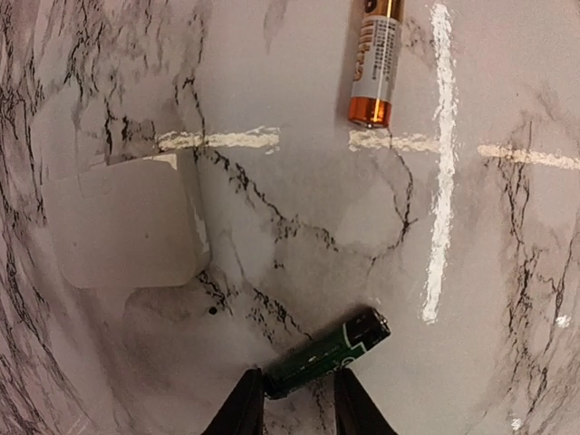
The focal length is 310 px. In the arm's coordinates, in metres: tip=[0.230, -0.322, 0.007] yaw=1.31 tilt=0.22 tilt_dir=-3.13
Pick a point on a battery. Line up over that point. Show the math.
Battery: at (329, 353)
Spot straight below the gripper: (298, 382)
Offset right in the image ~ 0.009 m
Offset up in the image ~ 0.016 m
Image right, in the arm's axes = (cos(yaw), sin(yaw)) = (cos(1.31), sin(1.31)) = (0.258, 0.966)
Image up, in the arm's axes = (-sin(yaw), cos(yaw)) = (-0.966, 0.258)
Move = offset right * image right + offset up * image up = 0.009 * (0.258, 0.966) + 0.016 * (-0.966, 0.258) = (-0.013, 0.013) m
Goal = tip + move = (0.230, -0.322) + (-0.013, 0.013) = (0.217, -0.309) m
Distance to move = sqrt((-0.013)**2 + 0.013**2) = 0.018 m
Lined up before the move (within 0.02 m)? 0.018 < 0.02, so yes
